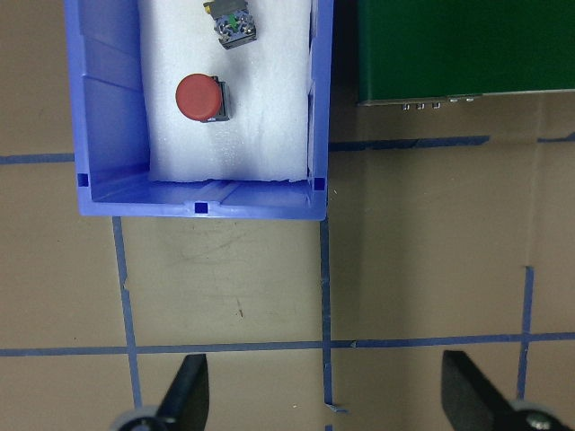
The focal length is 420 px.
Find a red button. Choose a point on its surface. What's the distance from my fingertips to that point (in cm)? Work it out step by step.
Where the fingertips would meet: at (322, 366), depth ≈ 16.0 cm
Red button: at (199, 98), depth ≈ 34.7 cm
Ahead = object depth - fingertip depth = 34.7 - 16.0 = 18.7 cm
Right of the fingertips ≈ -8.8 cm
Down from the fingertips ≈ -15.7 cm
Straight-line distance = √(ahead² + right² + down²) = √(18.7² + (-8.8)² + (-15.7)²) = 26.0 cm
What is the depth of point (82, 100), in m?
0.328
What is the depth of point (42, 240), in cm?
49.2
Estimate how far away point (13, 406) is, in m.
0.537
